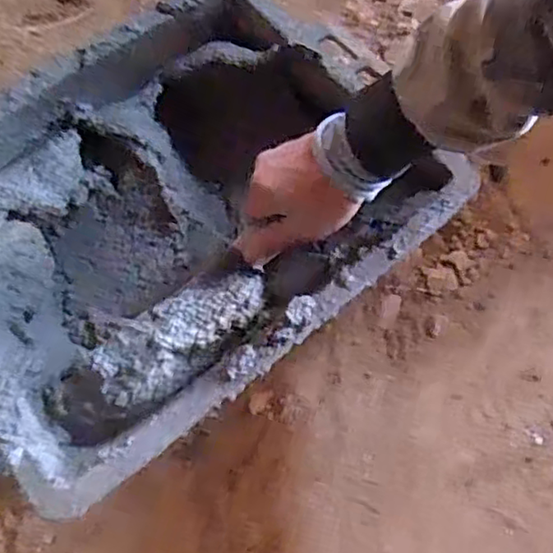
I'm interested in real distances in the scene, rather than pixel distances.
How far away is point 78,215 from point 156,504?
0.290 m

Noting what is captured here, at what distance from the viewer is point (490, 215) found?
673 mm

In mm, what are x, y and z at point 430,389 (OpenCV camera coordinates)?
(146, 106, 602)

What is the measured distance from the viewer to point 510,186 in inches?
27.40

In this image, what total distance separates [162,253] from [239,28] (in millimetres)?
235

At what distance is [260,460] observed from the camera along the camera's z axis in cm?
58.3

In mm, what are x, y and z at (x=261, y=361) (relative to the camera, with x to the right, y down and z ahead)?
(-9, 62, 480)

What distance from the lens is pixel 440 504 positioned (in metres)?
0.561

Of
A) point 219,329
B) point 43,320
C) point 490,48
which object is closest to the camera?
point 490,48

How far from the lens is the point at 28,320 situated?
1.987 ft

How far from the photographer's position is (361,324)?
629mm

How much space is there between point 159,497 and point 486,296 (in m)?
0.359

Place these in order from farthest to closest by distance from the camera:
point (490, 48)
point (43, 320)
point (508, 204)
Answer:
point (508, 204) → point (43, 320) → point (490, 48)

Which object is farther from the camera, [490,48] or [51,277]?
[51,277]

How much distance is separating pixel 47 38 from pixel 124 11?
9.8 centimetres

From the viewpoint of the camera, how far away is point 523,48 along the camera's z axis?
36.0cm

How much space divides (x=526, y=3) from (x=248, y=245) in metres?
0.284

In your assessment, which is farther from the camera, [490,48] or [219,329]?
[219,329]

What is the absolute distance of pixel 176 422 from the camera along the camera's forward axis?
465mm

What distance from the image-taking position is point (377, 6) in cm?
82.5

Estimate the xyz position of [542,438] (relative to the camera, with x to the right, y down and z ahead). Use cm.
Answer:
(24.7, 15.0, 58.1)

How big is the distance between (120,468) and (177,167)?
12.79 inches
